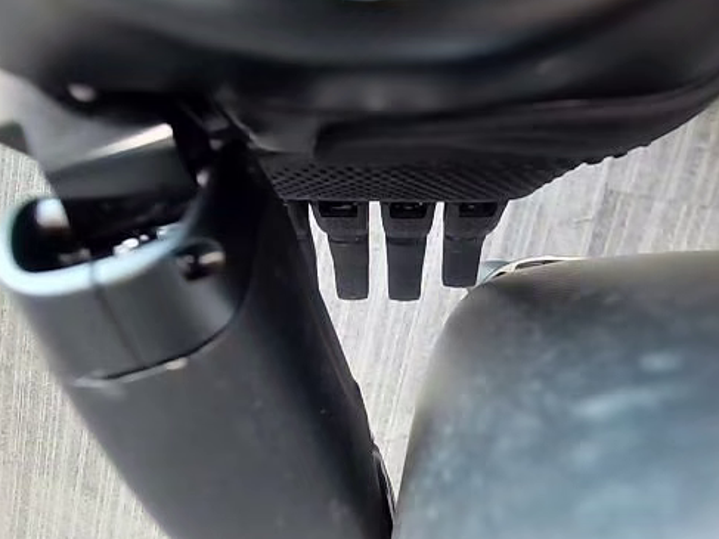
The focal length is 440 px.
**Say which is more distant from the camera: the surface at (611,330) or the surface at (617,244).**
surface at (617,244)

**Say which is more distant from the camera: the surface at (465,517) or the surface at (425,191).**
surface at (425,191)

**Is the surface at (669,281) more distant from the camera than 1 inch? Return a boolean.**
True

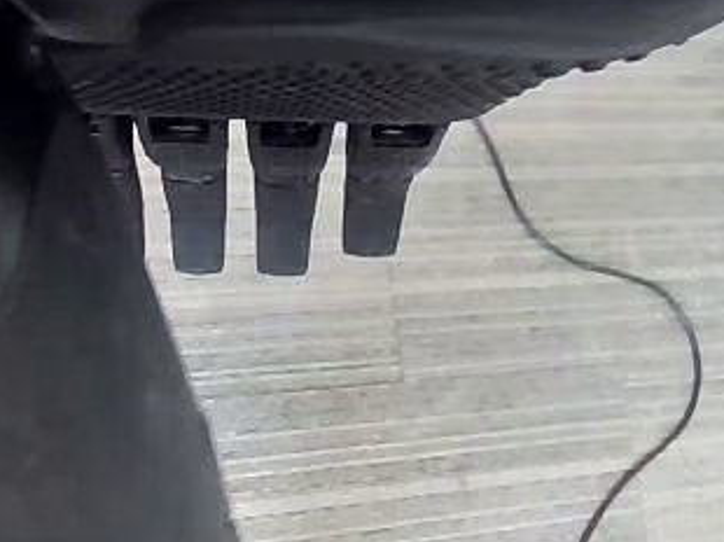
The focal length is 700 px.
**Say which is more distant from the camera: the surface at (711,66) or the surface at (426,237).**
surface at (711,66)

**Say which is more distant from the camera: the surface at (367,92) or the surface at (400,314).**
surface at (400,314)

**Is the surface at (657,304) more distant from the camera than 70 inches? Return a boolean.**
False

